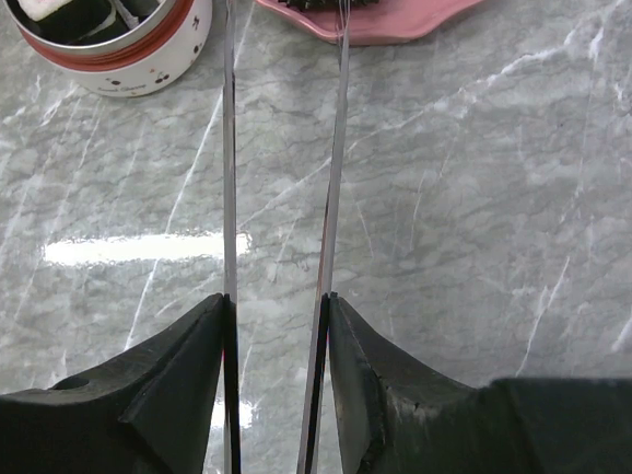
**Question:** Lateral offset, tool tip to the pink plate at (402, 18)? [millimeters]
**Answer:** Right: 74mm

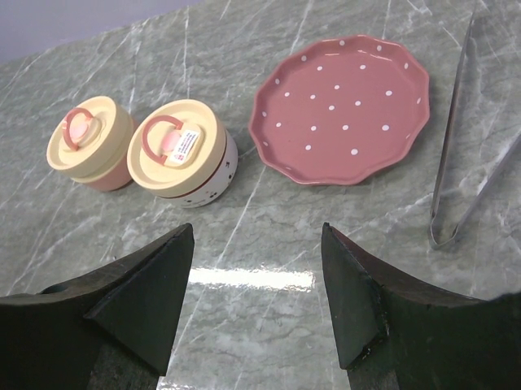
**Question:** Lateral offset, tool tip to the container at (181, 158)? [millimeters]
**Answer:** Left: 86mm

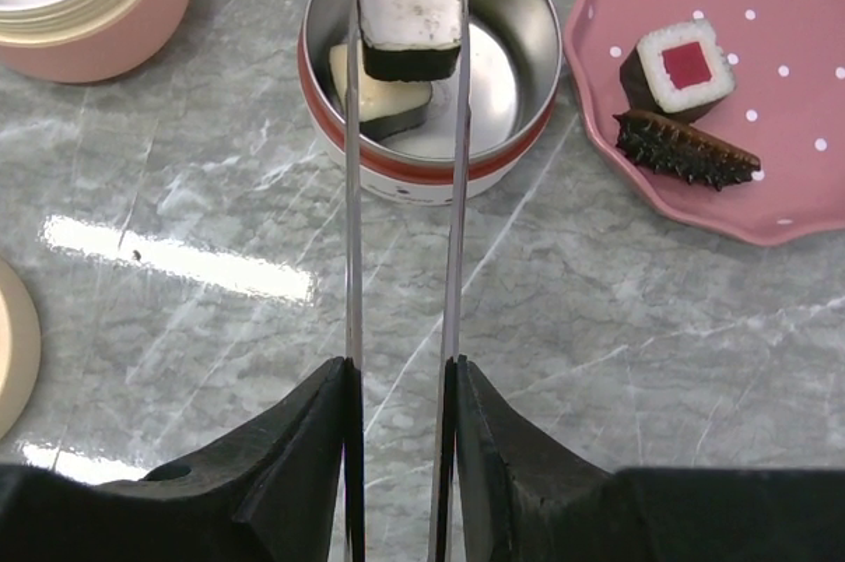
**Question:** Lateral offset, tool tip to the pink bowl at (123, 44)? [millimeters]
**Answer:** Left: 130mm

